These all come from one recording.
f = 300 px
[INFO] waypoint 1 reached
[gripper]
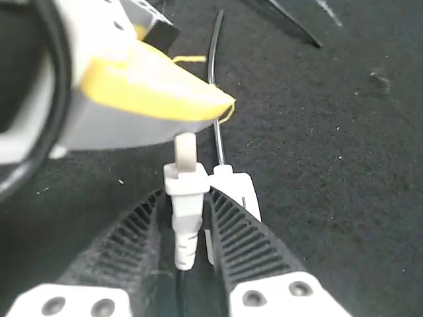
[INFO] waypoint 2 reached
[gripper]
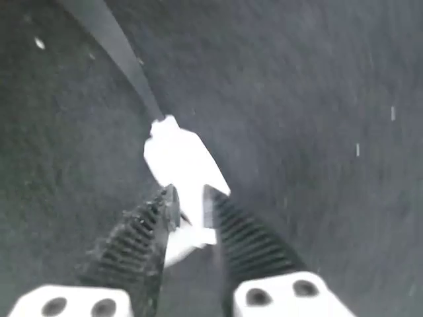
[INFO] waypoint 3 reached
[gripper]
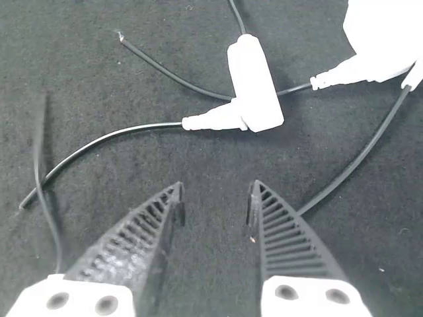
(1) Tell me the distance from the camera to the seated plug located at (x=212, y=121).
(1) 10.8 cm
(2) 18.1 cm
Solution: 2
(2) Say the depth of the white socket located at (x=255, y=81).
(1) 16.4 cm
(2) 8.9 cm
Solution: 1
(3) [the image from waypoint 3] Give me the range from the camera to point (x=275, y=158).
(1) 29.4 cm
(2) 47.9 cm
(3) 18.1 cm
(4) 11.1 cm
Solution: 3
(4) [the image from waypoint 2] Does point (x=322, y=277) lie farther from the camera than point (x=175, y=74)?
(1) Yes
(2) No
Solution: 1
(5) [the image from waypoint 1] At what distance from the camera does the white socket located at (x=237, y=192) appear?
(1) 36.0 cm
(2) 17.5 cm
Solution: 2
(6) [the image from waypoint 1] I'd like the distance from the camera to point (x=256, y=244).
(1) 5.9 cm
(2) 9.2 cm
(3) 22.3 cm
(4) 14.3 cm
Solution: 2
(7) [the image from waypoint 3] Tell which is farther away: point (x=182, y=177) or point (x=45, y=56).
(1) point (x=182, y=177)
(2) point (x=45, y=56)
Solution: 2
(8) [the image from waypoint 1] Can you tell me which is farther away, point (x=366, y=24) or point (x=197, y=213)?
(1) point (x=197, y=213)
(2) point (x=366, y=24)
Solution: 2
